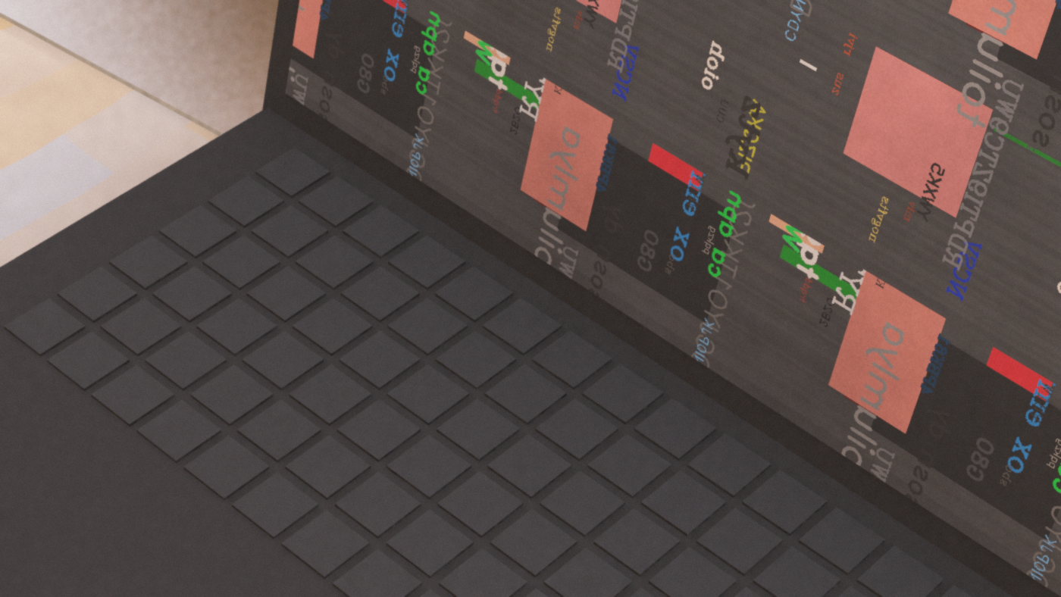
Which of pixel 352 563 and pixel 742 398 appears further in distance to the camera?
pixel 742 398

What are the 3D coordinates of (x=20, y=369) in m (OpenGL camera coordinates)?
(-0.141, -0.020, -0.653)

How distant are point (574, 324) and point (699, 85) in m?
0.088

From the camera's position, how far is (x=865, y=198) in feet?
1.959

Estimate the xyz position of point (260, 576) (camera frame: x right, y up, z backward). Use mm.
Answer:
(-69, -71, -603)

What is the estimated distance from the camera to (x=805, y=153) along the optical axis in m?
0.606

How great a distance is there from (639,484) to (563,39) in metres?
0.124

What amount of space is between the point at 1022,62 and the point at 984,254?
0.167ft

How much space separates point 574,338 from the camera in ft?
2.193

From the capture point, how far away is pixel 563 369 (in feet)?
2.163

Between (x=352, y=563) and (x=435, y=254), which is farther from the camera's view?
(x=435, y=254)

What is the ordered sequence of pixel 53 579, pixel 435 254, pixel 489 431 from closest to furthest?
pixel 53 579
pixel 489 431
pixel 435 254

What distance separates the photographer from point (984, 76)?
56.3 cm

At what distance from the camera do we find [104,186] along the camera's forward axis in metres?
0.731

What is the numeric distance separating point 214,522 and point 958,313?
0.198 meters

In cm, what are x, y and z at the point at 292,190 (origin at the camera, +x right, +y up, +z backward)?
(-7.1, 3.2, -71.0)

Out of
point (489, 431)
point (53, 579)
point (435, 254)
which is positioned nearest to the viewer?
point (53, 579)

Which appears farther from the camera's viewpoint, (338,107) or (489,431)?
(338,107)

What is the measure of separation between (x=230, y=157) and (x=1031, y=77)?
26.8 centimetres

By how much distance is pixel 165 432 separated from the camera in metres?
0.636

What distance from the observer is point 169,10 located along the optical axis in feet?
2.606

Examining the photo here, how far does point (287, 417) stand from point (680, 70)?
14.1 centimetres

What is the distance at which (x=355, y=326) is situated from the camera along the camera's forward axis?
669 millimetres
